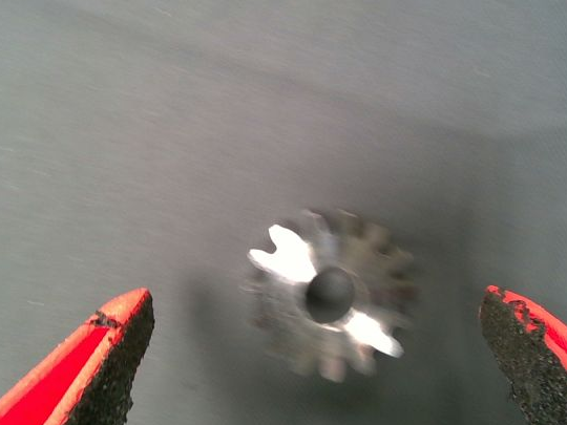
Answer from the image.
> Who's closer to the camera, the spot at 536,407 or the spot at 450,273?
the spot at 536,407
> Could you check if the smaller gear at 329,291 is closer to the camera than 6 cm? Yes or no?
no
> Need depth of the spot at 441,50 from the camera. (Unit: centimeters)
12.8 cm
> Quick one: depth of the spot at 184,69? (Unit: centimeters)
12.5 cm
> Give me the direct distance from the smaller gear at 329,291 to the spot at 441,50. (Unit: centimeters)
8.5 cm
